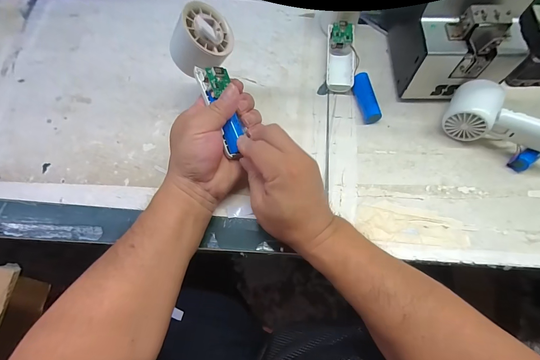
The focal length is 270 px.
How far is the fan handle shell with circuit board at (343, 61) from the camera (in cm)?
39.5
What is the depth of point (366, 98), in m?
0.371
